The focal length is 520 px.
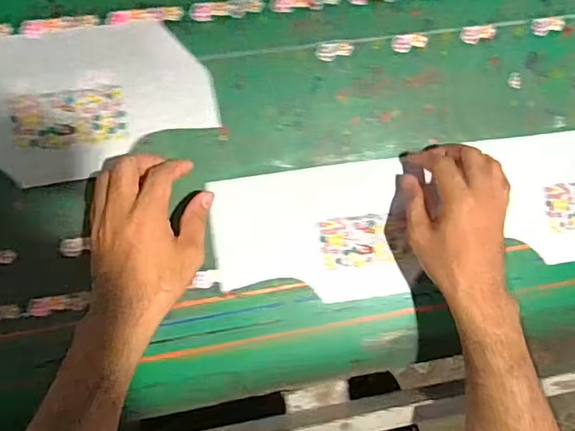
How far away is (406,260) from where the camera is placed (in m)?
0.525

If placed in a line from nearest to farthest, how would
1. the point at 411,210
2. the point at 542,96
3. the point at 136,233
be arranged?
the point at 136,233 < the point at 411,210 < the point at 542,96

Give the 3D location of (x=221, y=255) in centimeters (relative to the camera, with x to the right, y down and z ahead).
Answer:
(-6.4, 3.9, 51.1)

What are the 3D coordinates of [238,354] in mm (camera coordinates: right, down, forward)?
(-49, 141, 529)

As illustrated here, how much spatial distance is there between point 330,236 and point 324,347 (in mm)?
118

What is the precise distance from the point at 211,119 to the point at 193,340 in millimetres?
215

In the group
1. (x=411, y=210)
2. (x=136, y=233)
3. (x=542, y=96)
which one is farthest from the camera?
(x=542, y=96)

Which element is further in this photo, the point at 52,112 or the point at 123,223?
the point at 52,112

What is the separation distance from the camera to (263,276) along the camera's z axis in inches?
20.47

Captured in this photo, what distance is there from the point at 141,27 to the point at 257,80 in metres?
0.114

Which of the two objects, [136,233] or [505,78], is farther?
[505,78]

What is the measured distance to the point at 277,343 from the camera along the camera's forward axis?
0.533 m

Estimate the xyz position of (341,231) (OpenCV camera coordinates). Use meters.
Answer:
(0.055, 0.016, 0.525)

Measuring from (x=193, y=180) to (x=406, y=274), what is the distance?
0.232 m

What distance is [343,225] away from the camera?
0.525 m

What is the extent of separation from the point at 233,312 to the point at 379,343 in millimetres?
155

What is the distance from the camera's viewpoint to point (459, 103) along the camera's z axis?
1.740 feet

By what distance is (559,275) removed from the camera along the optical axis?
54.6 cm

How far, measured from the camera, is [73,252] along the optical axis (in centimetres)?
50.3

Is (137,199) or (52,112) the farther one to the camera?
(52,112)

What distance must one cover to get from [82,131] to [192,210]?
13.1cm

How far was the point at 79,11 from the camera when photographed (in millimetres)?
502

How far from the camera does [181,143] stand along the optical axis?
0.505m
